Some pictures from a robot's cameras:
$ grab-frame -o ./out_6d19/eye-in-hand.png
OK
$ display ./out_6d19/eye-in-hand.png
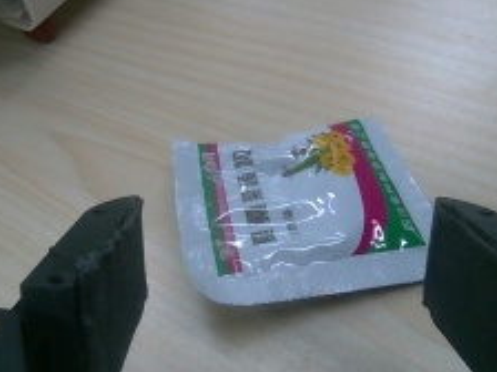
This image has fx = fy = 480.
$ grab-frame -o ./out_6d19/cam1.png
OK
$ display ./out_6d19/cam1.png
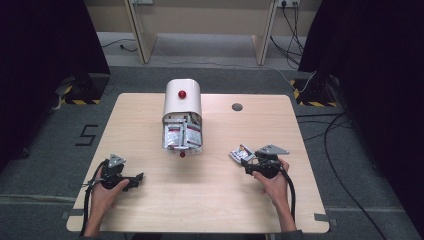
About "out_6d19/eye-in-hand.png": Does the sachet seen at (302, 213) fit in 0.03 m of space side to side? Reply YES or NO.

NO

